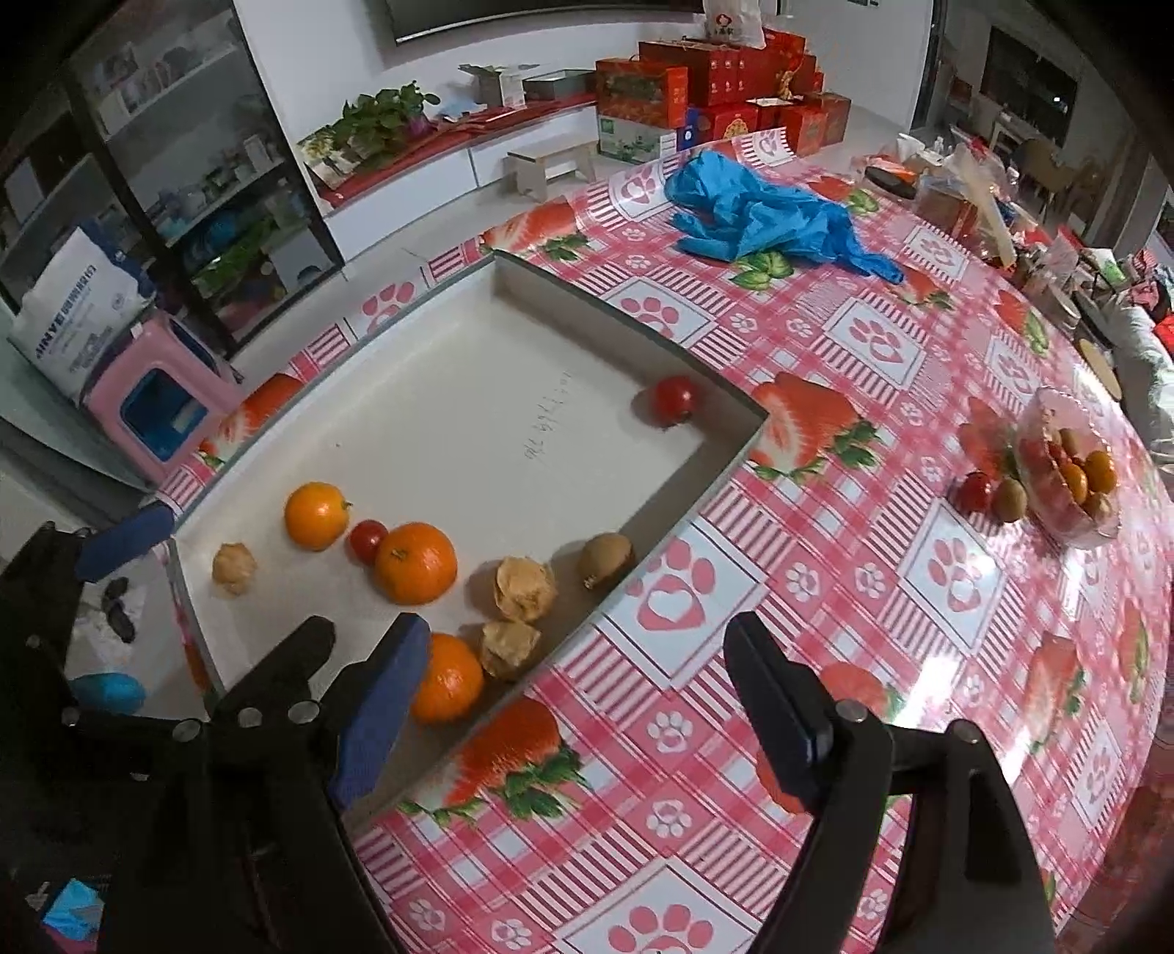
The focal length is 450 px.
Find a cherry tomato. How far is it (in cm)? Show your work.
Pixel: (674, 395)
Opposite edges: (651, 401), (697, 401)
Size in pixels = 697 − 651 = 46 px
True size ≈ 2.4 cm
Depth = focal length × true size / size in pixels = 450 × 2.4 / 46 = 23.5 cm
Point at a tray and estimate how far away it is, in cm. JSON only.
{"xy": [438, 422], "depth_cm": 24.8}
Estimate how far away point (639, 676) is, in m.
0.186
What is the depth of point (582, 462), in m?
0.229
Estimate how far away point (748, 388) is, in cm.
24.8
